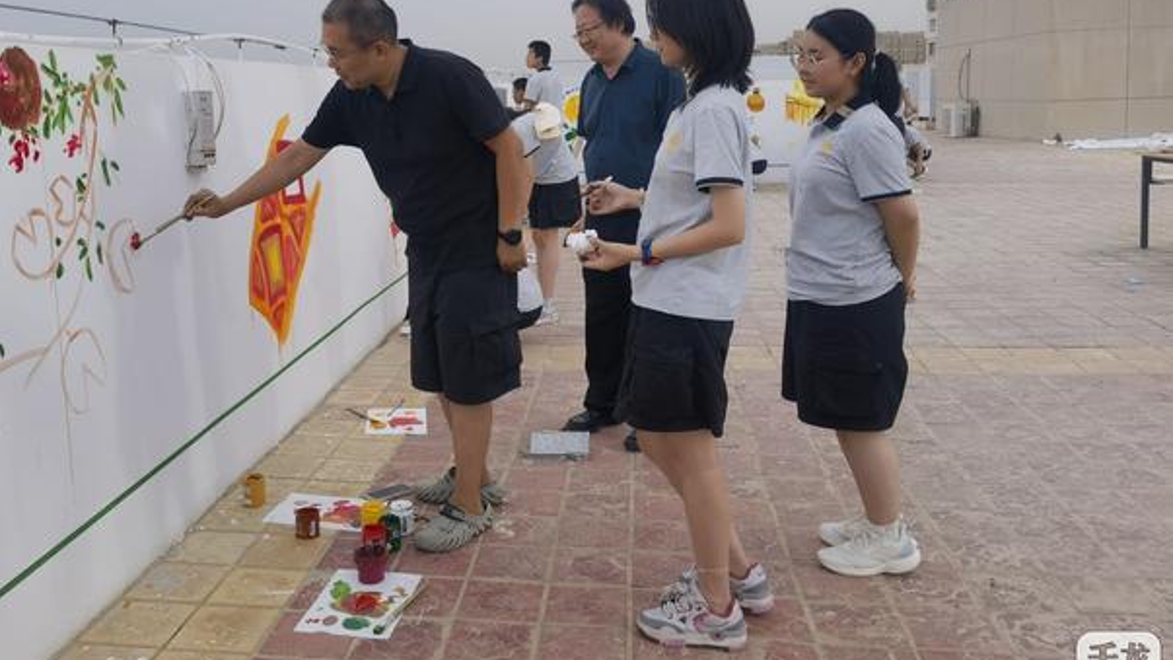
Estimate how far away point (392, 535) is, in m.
3.26
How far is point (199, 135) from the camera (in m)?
3.54
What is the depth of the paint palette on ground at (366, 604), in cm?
287.3
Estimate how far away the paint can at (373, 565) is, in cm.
299.4
